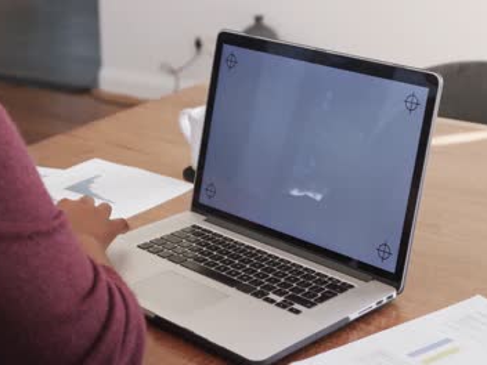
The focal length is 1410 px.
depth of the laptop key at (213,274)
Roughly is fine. About 1.6 meters.
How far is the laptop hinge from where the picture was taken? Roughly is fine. It's roughly 1.6 meters from the lens.
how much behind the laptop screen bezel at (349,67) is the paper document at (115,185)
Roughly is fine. Looks like 0.3 meters.
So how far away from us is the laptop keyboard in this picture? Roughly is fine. 1.6 meters.
